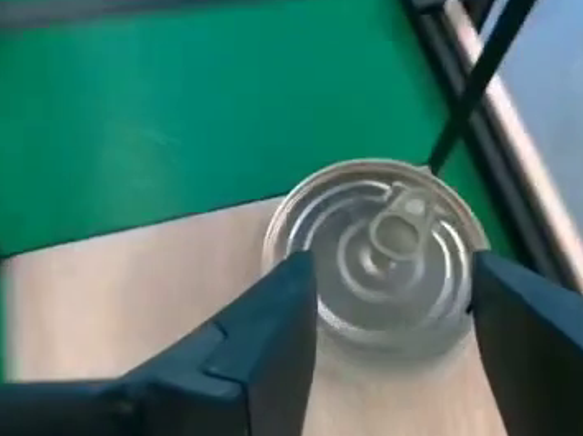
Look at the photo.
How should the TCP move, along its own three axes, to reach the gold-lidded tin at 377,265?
right 3 mm; down 47 mm; forward 86 mm
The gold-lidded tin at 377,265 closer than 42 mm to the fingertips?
no
